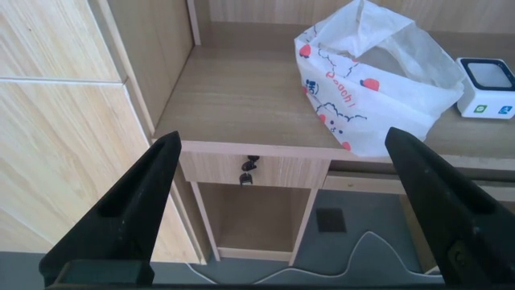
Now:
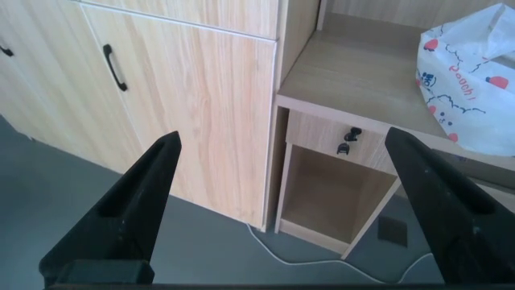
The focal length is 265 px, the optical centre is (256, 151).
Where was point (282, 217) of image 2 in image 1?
[218, 245]
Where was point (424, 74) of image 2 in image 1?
[307, 81]
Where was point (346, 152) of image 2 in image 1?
[250, 181]
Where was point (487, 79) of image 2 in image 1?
[361, 82]
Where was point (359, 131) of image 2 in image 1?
[256, 157]
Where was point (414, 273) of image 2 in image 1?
[358, 256]
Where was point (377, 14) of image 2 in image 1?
[257, 16]
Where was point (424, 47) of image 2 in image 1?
[300, 54]
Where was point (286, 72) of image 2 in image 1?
[160, 107]
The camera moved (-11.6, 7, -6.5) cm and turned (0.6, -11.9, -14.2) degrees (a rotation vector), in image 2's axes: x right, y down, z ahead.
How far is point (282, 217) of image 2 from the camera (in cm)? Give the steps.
Match in image 1: (218, 245)
Lens distortion: small
Without the rotation = (218, 245) rotated by (-0.6, 11.9, 14.2) degrees = (251, 241)
Disparity in x = 251 - 282 = -31 px
Pixels from centre = 251 - 256 = -5 px
Depth = (focal length · move right - pixels from centre · move ahead) / disparity = (265 · (-11.6) - (-5) · (-6.5)) / (-31) = (-3074 - 32.5) / (-31) = -3106.5 / (-31) = 100.2 cm
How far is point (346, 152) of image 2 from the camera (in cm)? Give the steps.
Match in image 1: (250, 181)
Lens distortion: small
Without the rotation = (250, 181) rotated by (-0.6, 11.9, 14.2) degrees = (297, 189)
Disparity in x = 297 - 346 = -49 px
Pixels from centre = 297 - 256 = 41 px
Depth = (focal length · move right - pixels from centre · move ahead) / disparity = (265 · (-11.6) - 41 · (-6.5)) / (-49) = (-3074 - (-266.5)) / (-49) = -2807.5 / (-49) = 57.3 cm
